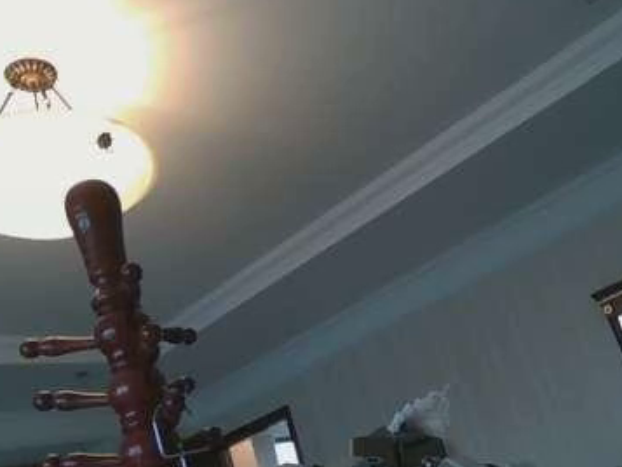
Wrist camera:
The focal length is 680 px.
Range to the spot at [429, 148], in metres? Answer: Roughly 3.10 m
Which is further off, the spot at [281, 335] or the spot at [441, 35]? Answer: The spot at [281, 335]
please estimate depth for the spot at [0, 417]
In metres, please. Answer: Roughly 4.44 m
